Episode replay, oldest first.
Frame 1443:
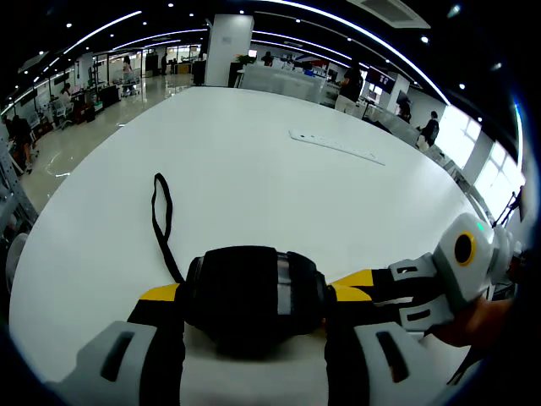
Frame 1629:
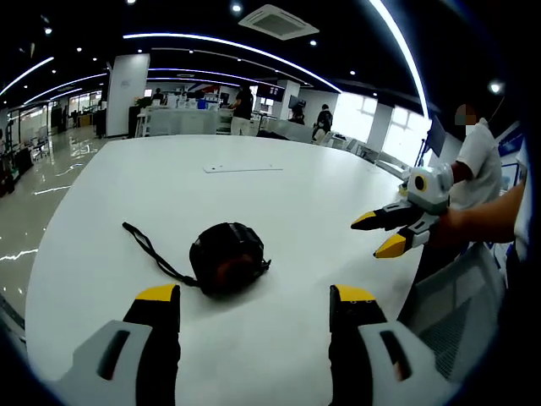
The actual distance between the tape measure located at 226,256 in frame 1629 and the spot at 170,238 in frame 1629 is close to 14.9 centimetres.
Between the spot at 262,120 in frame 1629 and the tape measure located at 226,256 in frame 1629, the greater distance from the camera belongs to the spot at 262,120 in frame 1629.
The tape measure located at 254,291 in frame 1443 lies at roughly 7.8 centimetres from the camera.
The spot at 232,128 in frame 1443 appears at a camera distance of 37.3 centimetres.
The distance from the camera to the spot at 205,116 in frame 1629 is 101.6 centimetres.
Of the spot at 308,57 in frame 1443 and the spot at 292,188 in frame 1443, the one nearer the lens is the spot at 292,188 in frame 1443.
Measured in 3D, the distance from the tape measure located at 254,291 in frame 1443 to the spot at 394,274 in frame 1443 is 13.9 centimetres.
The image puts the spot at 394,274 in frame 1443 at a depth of 12.6 centimetres.
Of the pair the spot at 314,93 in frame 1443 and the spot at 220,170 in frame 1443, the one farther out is the spot at 314,93 in frame 1443.
